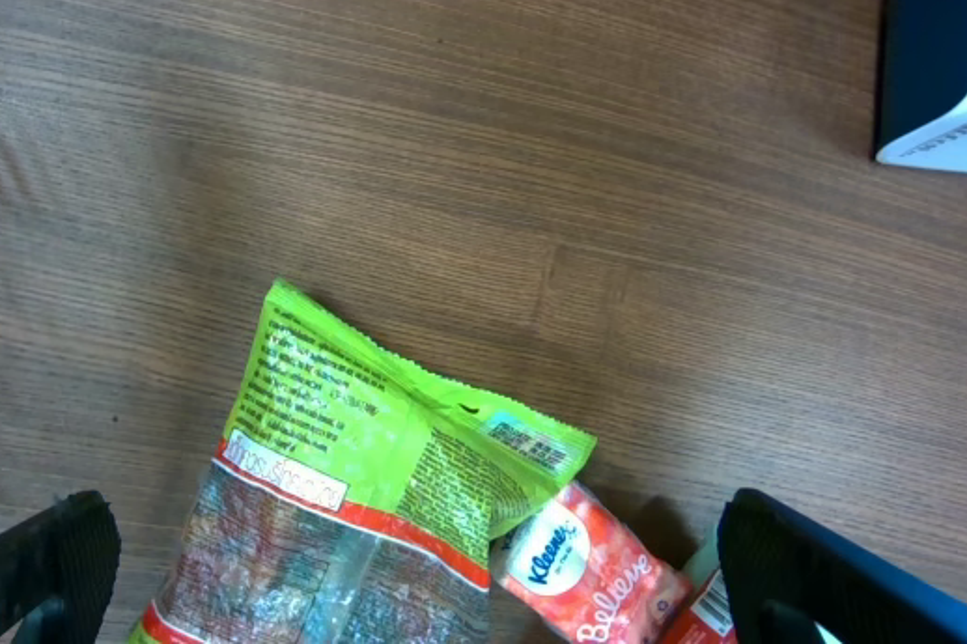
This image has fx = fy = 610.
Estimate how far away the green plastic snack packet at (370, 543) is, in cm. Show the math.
Real span ≈ 11.3 cm
Endpoints: (214, 465), (484, 600)
Apparent span = sqrt((484 - 214)^2 + (600 - 465)^2) = 302 px
Distance = focal length * real span / apparent span = 610 * 11.3 / 302 = 22.8 cm
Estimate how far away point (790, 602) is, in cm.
7.9
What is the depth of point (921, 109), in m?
0.273
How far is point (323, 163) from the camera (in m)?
0.261
